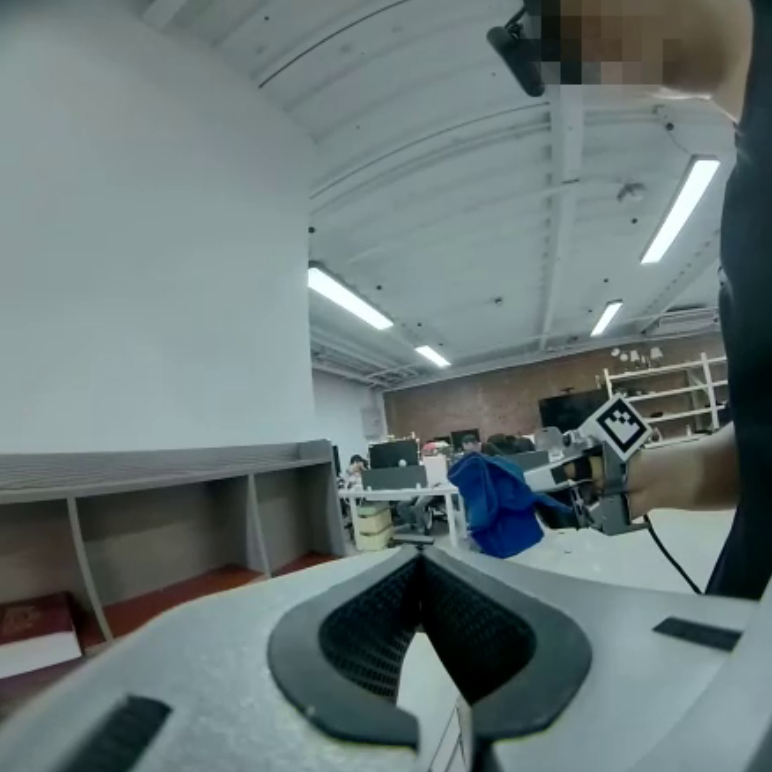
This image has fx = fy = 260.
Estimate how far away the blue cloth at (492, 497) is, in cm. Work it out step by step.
Physical span: about 13.1 cm
Endpoints: (457, 462), (536, 540)
Apparent span = sqrt((536 - 457)^2 + (540 - 462)^2) = 111 px
Depth = focal length * physical span / apparent span = 260 * 13.1 / 111 = 30.7 cm
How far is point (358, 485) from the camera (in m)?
3.04
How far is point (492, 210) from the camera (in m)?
1.74
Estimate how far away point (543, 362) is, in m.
4.36
